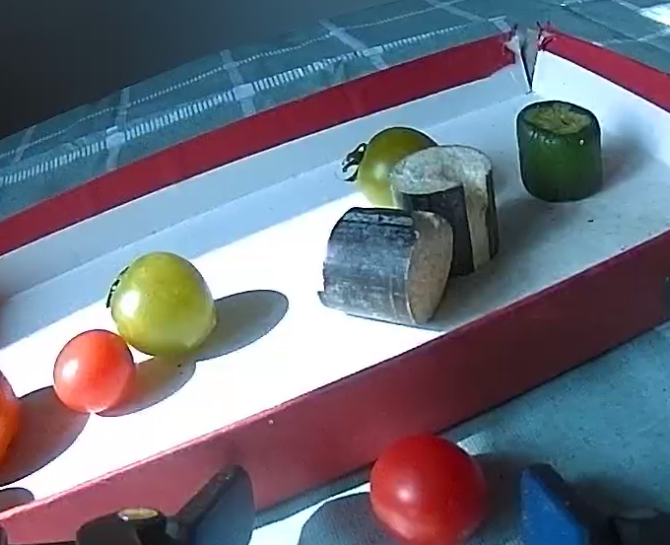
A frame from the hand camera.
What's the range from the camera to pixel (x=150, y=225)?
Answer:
326 millimeters.
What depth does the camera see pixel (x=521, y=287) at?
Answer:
233 millimeters.
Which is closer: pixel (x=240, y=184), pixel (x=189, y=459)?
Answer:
Pixel (x=189, y=459).
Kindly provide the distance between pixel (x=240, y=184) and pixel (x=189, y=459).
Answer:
191 millimeters.
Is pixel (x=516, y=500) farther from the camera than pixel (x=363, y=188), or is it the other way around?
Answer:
Pixel (x=363, y=188).
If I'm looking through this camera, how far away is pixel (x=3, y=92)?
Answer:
1190 millimeters.
